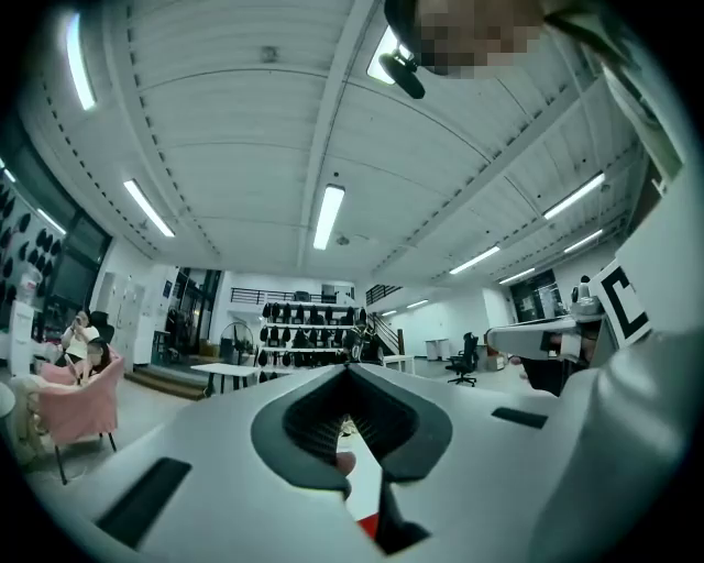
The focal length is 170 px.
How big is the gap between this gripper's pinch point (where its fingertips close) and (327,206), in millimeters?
1788

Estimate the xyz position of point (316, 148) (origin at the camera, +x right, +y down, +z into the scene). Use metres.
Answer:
(-0.281, -1.169, 1.211)

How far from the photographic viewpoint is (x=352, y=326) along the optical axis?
10.179 feet

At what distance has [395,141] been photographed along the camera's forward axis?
4.184 ft

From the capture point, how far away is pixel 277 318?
9.284 ft

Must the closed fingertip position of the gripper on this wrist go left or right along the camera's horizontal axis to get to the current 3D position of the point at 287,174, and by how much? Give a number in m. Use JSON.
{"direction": "left", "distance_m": 0.686}

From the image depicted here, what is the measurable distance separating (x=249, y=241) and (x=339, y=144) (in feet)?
7.644

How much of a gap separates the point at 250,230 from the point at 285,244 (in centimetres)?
68.7

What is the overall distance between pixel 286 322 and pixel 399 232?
254.4cm

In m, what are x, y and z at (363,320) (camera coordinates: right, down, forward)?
(0.299, 0.761, 3.226)

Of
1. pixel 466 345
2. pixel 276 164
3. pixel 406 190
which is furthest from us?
pixel 466 345

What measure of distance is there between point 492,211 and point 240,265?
4.892 metres

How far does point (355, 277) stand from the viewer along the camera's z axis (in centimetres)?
404.7

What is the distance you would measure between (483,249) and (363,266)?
2.840m

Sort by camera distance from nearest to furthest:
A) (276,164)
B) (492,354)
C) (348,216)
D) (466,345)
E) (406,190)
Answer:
(276,164) < (406,190) < (348,216) < (466,345) < (492,354)

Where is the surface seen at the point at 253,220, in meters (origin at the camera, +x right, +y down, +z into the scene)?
(-1.458, -0.953, 2.270)

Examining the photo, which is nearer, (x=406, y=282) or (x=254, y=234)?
(x=254, y=234)

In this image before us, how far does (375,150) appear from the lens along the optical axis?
4.525 feet

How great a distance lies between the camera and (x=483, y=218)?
2.196m

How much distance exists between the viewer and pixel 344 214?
7.554 ft

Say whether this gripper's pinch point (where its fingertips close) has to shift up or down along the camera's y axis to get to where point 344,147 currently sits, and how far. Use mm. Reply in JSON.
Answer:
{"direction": "up", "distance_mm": 1367}

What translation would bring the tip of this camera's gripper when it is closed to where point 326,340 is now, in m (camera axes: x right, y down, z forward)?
(-0.418, 1.023, 2.845)

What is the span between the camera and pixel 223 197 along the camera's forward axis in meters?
1.773

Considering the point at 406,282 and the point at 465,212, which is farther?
the point at 406,282

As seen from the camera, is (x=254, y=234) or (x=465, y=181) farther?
(x=254, y=234)

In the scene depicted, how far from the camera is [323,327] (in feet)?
9.742

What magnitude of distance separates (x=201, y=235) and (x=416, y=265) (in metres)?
4.596
